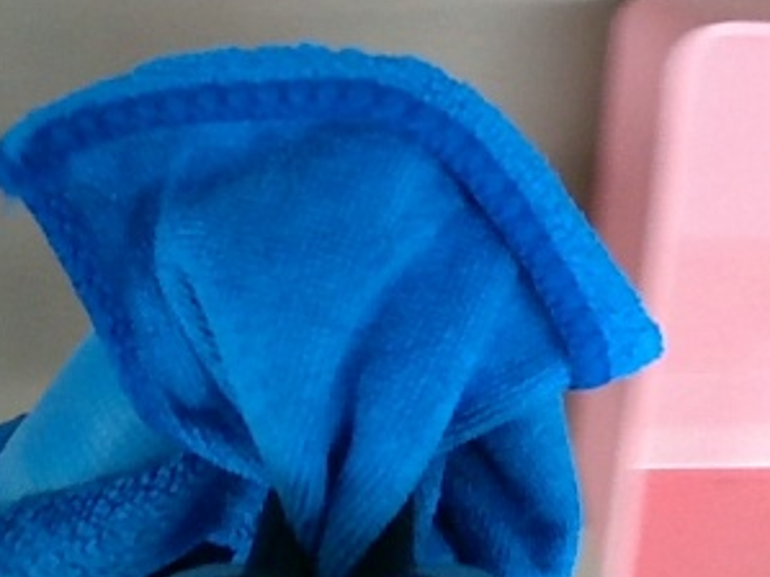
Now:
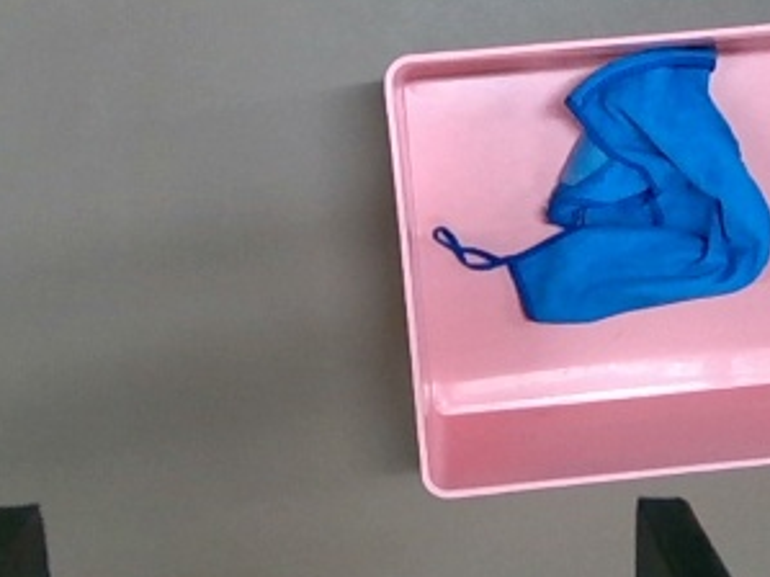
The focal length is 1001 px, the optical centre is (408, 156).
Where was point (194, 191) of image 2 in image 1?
hidden
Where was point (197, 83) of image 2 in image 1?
out of view
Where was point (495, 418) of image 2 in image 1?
[667, 486]
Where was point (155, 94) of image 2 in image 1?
out of view
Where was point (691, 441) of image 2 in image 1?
out of view
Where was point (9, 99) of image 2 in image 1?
out of view
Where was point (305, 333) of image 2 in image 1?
hidden
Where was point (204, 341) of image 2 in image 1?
hidden
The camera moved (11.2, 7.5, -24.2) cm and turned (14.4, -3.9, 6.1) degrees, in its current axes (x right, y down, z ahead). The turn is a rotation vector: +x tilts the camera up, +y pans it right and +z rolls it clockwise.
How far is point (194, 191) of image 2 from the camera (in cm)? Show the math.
Same point in image 1: hidden, so can't triangulate
Depth by eye ≈ 62.6 cm
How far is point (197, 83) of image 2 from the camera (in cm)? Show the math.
Same point in image 1: out of view, so can't triangulate
Depth by eye ≈ 62.1 cm
